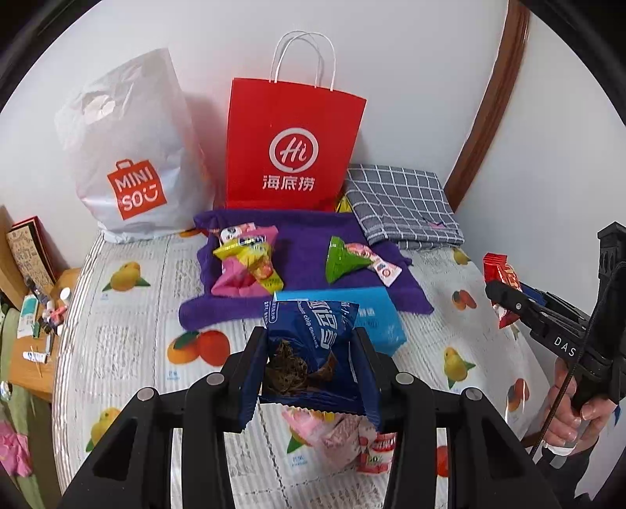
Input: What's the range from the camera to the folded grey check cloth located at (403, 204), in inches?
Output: That's 21.1 inches.
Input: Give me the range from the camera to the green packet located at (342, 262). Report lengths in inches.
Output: The green packet located at (342, 262) sits about 14.5 inches away.
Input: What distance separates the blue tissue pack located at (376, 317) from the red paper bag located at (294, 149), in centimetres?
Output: ~29.5 centimetres
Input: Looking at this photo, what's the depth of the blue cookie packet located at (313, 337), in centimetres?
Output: Roughly 10.6 centimetres from the viewpoint.
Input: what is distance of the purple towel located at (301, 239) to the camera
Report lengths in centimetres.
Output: Approximately 44.6 centimetres.
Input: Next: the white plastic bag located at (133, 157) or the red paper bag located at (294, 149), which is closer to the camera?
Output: Closer: the white plastic bag
